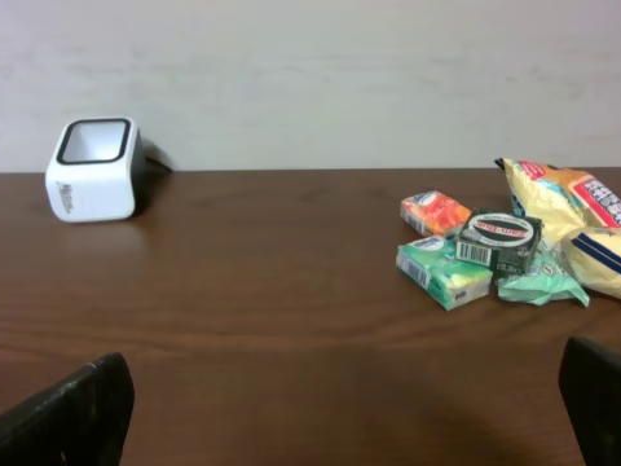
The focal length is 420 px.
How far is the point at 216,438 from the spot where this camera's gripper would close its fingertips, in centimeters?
20.3

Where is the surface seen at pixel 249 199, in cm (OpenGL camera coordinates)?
(-7.6, 4.2, -53.6)

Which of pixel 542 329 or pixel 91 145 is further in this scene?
pixel 91 145

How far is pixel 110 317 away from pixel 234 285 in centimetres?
10.4

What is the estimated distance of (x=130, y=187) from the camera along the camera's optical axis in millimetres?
463

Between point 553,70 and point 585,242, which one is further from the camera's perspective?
point 553,70

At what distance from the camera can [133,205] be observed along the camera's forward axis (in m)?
0.475

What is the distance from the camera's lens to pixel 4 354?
12.89 inches

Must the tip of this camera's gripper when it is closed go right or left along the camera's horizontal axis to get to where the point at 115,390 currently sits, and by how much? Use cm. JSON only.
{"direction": "left", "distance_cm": 4.6}

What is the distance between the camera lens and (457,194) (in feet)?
1.779

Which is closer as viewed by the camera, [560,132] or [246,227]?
[246,227]

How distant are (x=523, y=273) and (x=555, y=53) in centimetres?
35.0

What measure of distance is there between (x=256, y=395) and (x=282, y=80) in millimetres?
391

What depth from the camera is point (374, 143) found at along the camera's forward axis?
0.587m

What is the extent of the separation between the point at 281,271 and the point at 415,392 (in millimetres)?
175

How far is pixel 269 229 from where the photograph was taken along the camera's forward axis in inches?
18.64

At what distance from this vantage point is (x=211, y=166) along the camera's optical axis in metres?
0.604

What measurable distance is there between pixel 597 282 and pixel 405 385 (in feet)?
0.652

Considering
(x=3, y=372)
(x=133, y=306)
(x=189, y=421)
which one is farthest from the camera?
(x=133, y=306)

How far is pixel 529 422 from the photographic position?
263 mm

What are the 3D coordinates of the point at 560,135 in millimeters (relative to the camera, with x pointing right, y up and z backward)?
(364, 142, -584)

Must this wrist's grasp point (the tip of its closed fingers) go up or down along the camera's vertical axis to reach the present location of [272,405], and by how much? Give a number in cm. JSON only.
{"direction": "down", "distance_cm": 8.1}

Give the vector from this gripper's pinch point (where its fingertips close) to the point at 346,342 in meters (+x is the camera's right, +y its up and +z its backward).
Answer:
(0.023, -0.051, -0.234)

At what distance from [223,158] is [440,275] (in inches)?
14.40

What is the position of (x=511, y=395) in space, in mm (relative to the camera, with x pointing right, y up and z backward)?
(139, -112, -281)

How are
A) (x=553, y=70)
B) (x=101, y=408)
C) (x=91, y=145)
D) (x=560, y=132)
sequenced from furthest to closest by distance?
1. (x=560, y=132)
2. (x=553, y=70)
3. (x=91, y=145)
4. (x=101, y=408)

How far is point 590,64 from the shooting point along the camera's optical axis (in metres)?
0.532
